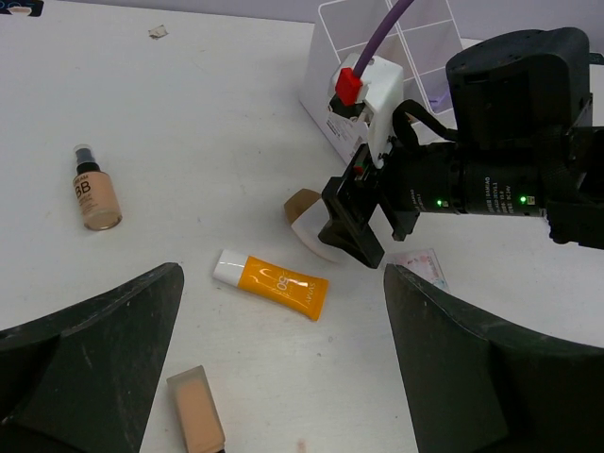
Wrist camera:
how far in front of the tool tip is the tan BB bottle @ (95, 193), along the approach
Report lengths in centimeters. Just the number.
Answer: 17.6
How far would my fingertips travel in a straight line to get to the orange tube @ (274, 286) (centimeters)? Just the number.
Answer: 23.1
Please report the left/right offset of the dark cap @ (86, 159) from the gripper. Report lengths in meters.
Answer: left by 0.218
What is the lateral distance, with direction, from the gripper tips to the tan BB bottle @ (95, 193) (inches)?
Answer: left by 7.6
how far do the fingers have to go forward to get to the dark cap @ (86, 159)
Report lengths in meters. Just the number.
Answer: 0.223
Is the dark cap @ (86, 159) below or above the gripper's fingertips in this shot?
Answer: above
